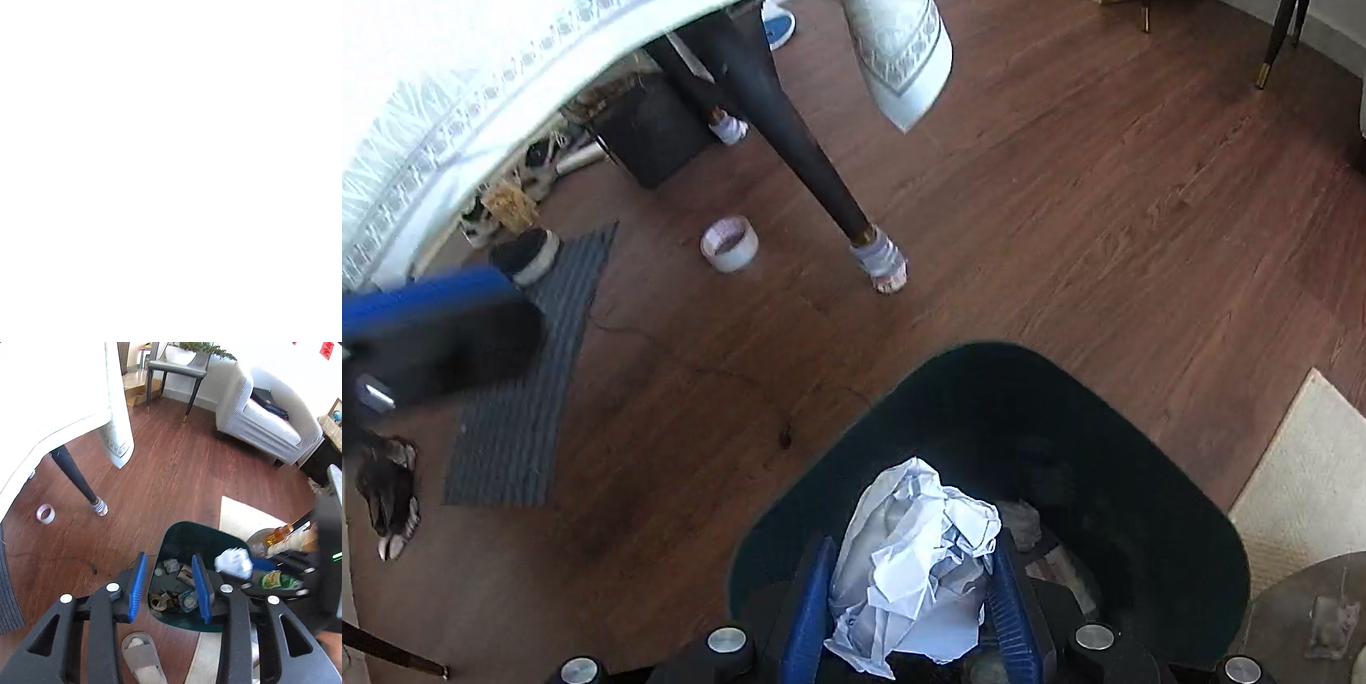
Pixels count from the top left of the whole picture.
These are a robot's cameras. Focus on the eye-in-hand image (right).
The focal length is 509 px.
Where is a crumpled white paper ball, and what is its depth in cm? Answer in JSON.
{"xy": [912, 573], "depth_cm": 8.8}
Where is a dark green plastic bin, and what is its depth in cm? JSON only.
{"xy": [1175, 515], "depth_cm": 24.3}
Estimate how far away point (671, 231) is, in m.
0.771
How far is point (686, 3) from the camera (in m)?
0.192
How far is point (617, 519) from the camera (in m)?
0.586
